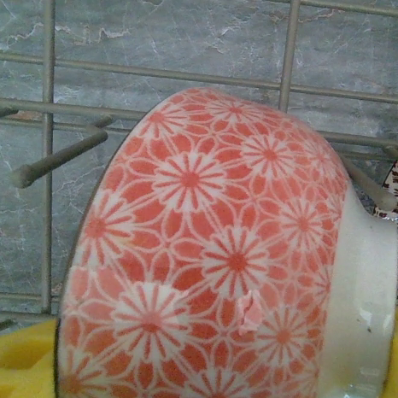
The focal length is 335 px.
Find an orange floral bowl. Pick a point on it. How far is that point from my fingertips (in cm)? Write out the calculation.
Where the fingertips would meet: pixel (240, 319), depth ≈ 9.3 cm
Orange floral bowl: pixel (219, 248), depth ≈ 6.1 cm
Forward = object depth - fingertip depth = 6.1 - 9.3 = -3.2 cm
Right of the fingertips ≈ -0.4 cm
Down from the fingertips ≈ -2.5 cm
Distance = √(forward² + right² + down²) = √((-3.2)² + (-0.4)² + (-2.5)²) = 4.1 cm
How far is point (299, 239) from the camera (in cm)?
6.4
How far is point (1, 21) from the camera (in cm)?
17.8
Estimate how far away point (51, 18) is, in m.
0.150
